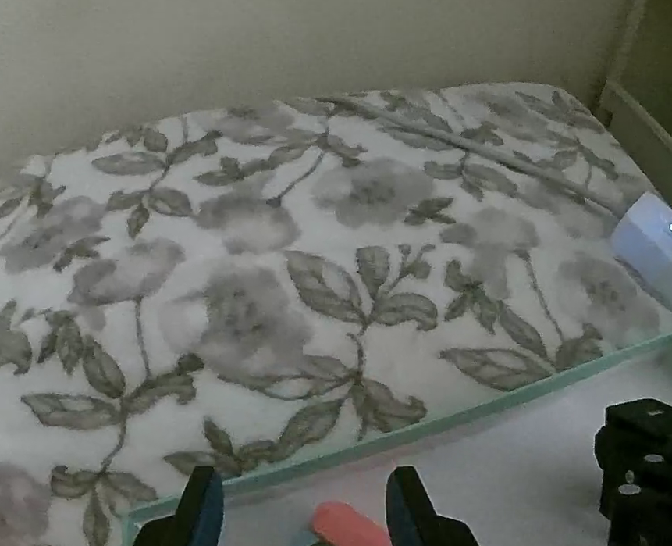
Q1. Order the teal-rimmed white tray at [460, 422] and pixel [114, 284] by distance to the camera: which is closest?
A1. the teal-rimmed white tray at [460, 422]

Q2. Can you tell how far pixel [25, 330] is from the camera (mm)?
A2. 221 millimeters

Q3. From the camera, how far is pixel [393, 170] (mm)?
A3. 311 millimeters

Q4. Report the depth value at pixel [559, 205]. In mm, please.
A4. 302 millimeters

Q5. What's the z-distance of pixel [42, 258] from the camera (mm)?
A5. 260 millimeters

